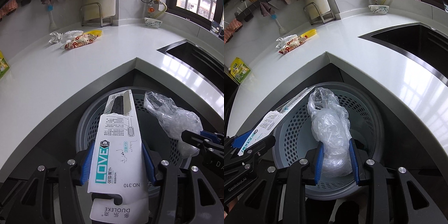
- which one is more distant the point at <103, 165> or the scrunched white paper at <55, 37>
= scrunched white paper at <55, 37>
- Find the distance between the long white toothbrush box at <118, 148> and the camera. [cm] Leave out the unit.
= 10.5
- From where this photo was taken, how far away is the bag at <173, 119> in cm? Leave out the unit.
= 14.5
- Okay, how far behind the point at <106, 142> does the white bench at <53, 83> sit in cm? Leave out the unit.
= 8.8
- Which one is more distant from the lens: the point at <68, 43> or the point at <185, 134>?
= point at <68, 43>
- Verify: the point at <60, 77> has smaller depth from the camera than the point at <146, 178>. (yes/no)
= no
